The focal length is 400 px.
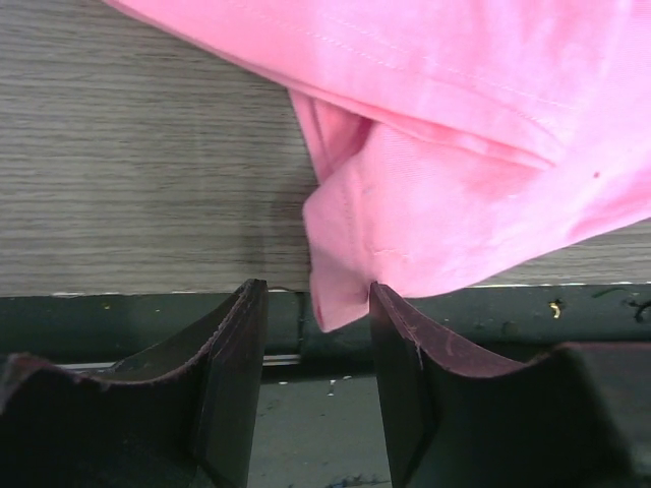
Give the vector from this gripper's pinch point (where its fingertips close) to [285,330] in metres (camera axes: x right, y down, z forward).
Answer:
(-0.014, 0.018, 0.023)

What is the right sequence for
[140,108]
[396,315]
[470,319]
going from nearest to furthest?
[396,315], [140,108], [470,319]

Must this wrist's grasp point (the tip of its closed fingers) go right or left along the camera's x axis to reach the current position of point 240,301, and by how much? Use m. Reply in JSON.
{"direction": "left", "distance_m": 0.023}

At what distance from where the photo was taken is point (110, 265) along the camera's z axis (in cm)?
14.7

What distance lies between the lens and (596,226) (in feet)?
0.583

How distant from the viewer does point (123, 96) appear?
13.3 centimetres

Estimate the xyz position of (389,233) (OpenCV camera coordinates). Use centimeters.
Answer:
(2.3, -0.5, 15.0)

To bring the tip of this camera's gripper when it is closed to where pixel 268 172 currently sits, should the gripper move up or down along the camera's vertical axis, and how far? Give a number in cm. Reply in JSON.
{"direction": "up", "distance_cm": 4.6}

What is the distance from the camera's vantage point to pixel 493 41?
12.8 centimetres

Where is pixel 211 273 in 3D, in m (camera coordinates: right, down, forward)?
(-0.045, 0.011, 0.155)

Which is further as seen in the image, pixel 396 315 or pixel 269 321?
pixel 269 321

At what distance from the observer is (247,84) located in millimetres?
139

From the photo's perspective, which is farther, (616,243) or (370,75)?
(616,243)

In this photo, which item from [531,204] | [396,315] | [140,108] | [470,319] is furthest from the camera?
[470,319]

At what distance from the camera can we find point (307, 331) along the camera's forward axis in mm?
176

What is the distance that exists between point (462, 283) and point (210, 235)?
0.344ft

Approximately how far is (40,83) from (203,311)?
9.6 cm

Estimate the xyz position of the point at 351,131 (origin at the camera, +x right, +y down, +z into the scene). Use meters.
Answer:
(0.009, -0.041, 0.143)

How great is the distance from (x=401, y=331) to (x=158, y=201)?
9.9 cm

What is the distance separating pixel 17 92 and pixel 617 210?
0.783 ft

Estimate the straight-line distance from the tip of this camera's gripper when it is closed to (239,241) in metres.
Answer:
0.036

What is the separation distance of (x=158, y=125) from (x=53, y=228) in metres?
0.052

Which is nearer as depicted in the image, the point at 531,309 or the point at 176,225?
the point at 176,225

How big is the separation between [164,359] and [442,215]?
0.115 meters

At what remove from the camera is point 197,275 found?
15.4cm

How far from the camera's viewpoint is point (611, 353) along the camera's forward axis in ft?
0.116

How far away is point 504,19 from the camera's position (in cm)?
12.8
